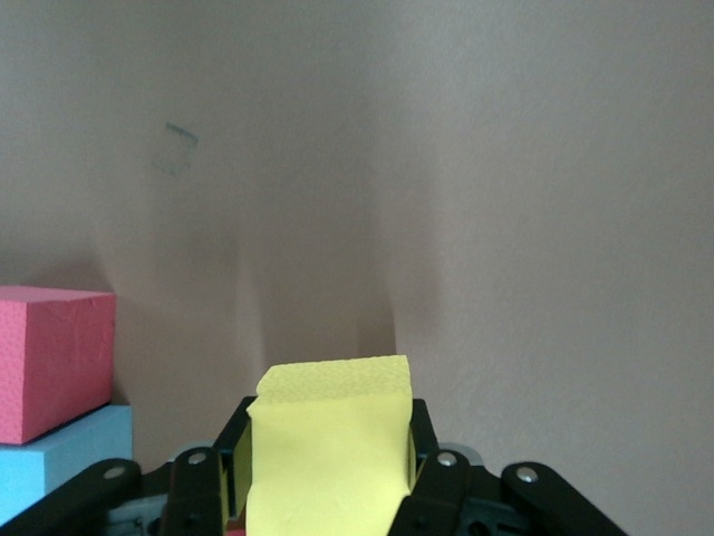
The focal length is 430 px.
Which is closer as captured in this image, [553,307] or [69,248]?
[553,307]

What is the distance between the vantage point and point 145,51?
22.9 centimetres

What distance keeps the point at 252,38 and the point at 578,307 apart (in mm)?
215

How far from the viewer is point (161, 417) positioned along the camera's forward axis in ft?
0.761

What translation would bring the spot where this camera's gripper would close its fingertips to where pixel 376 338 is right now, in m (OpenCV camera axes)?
(0.019, -0.028, 0.057)

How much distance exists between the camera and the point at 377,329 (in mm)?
221

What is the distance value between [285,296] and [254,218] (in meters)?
0.044

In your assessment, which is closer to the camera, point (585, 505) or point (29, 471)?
point (585, 505)

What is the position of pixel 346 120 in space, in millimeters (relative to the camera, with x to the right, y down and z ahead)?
(-7, -78, 220)

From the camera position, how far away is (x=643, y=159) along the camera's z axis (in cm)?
20.9

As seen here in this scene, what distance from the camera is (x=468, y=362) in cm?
21.8

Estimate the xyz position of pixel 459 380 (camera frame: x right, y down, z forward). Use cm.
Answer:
(5.0, 5.4, 21.8)

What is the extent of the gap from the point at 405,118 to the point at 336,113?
3.5cm

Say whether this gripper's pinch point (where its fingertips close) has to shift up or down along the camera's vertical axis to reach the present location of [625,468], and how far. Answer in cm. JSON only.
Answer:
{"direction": "down", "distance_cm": 3.5}

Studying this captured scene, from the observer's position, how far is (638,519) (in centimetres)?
21.2

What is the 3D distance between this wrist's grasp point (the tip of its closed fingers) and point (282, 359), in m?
0.070

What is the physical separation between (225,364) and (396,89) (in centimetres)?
16.7

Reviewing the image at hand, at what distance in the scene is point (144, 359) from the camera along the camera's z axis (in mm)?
232

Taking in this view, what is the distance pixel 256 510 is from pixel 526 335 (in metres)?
0.147

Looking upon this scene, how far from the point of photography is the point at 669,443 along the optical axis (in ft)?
0.689

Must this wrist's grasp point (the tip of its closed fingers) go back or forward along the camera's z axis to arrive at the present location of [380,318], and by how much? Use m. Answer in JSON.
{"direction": "forward", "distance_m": 0.057}

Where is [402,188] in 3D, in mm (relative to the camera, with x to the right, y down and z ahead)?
(21, -43, 219)

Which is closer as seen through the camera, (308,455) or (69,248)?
(308,455)

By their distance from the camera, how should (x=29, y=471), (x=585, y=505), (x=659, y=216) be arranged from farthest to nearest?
(x=659, y=216), (x=29, y=471), (x=585, y=505)

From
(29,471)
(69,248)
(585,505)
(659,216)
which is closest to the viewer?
(585,505)

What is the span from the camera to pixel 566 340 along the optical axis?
21.4cm
